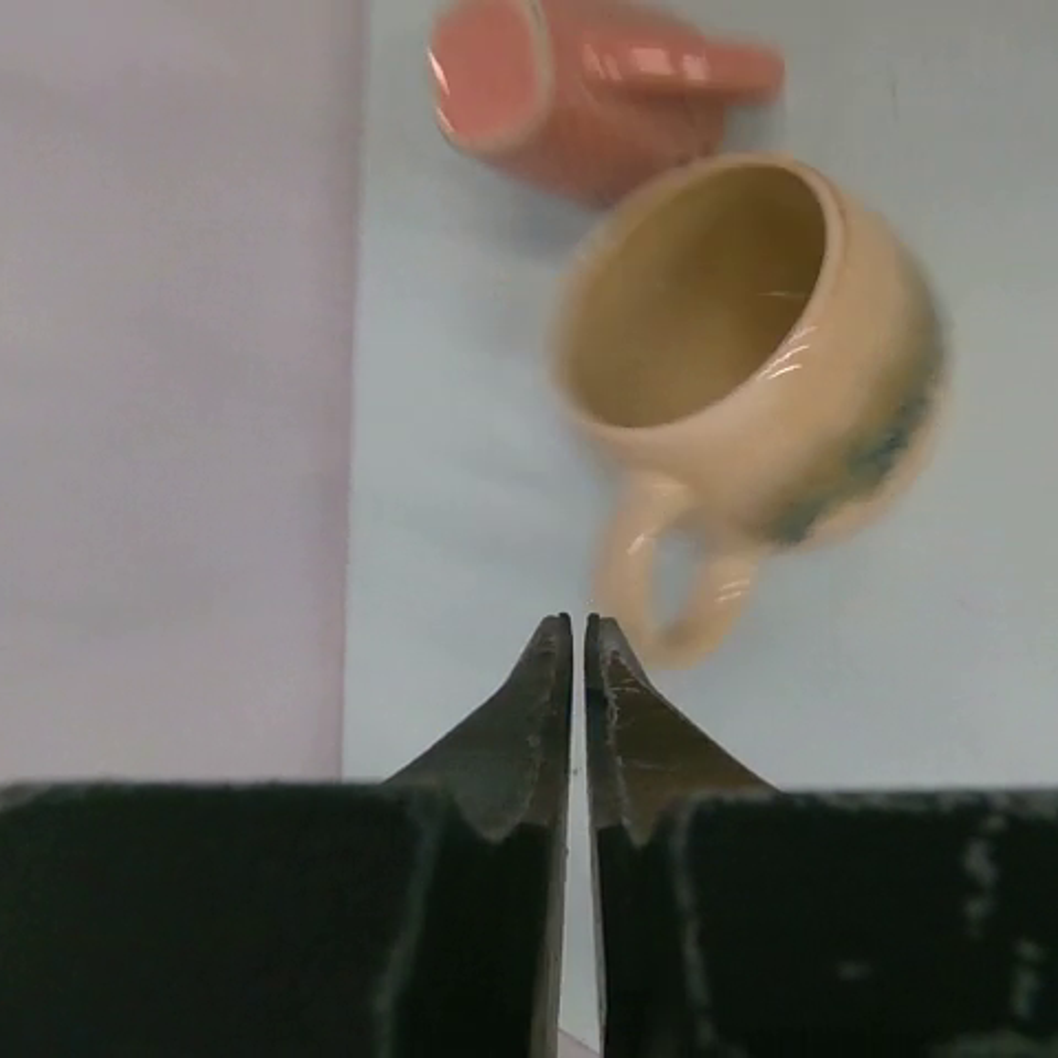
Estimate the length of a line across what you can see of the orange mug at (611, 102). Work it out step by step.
True size ≈ 9.6 cm
Opposite edges: (430, 40), (719, 140)
Apparent size = √((719 − 430)² + (140 − 40)²) = 306 px
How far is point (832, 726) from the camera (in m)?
0.33
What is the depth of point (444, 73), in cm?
24.1
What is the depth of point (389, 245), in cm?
38.5
